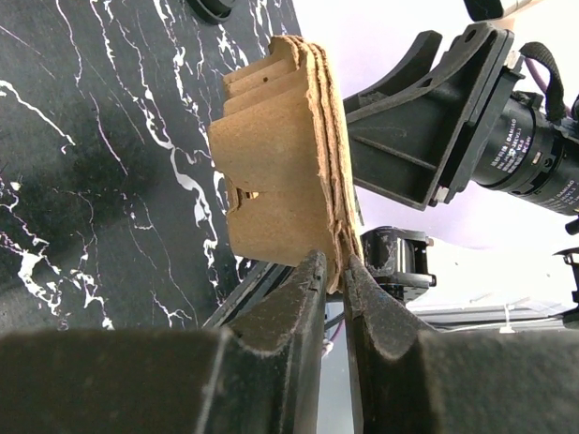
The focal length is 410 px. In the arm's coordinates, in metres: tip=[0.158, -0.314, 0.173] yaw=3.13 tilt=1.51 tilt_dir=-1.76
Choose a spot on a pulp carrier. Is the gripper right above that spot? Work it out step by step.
Pulp carrier: at (278, 163)
Going straight down, the gripper lands at: (24, 301)
Gap right in the image ≈ -0.020 m (measured parallel to the ground, though from here the point appears right of the landing spot)
Gap up in the image ≈ 0.034 m
Image right, in the arm's axes = (cos(yaw), sin(yaw)) = (cos(3.13), sin(3.13)) = (-1.000, 0.012)
Image up, in the arm's axes = (-sin(yaw), cos(yaw)) = (-0.012, -1.000)
Move = gap right × image right + gap up × image up = -0.020 × (-1.000, 0.012) + 0.034 × (-0.012, -1.000) = (0.020, -0.034) m
New position = tip + move = (0.158, -0.314) + (0.020, -0.034) = (0.178, -0.348) m
Distance to move = √(0.020² + (-0.034)²) = 0.039 m
Lined up (within 0.02 m)? 0.039 ≥ 0.02, so no
